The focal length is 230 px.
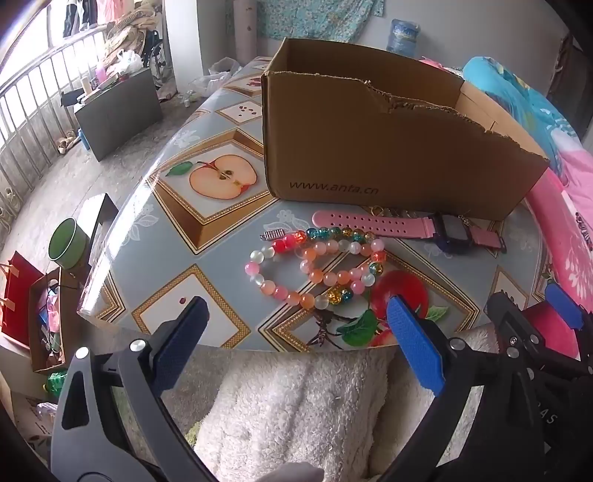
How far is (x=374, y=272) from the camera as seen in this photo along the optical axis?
6.03 inches

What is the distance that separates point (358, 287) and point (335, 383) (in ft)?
0.241

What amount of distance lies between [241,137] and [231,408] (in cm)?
28.4

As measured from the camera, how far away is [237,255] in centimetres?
16.9

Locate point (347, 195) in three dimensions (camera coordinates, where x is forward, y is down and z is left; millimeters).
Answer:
(194, -35, -43)

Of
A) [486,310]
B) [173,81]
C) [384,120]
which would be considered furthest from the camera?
[173,81]

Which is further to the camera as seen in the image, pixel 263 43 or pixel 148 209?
pixel 263 43

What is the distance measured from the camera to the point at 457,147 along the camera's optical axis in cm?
13.6

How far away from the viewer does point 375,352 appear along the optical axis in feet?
0.502

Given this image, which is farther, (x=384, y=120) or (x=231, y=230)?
(x=231, y=230)

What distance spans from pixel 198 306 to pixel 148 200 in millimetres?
158

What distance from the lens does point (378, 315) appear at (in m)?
0.149

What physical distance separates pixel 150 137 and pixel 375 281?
4.807 feet

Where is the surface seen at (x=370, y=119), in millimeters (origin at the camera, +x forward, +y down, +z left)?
(127, -75, -46)

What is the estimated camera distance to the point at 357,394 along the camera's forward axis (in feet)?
0.451

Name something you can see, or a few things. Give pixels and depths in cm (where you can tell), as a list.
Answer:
- floor (111, 167): 92.9 cm
- barred railing (33, 96)
- dark low cabinet (118, 111)

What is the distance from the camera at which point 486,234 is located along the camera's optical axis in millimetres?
187

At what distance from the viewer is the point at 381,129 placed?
0.436 feet
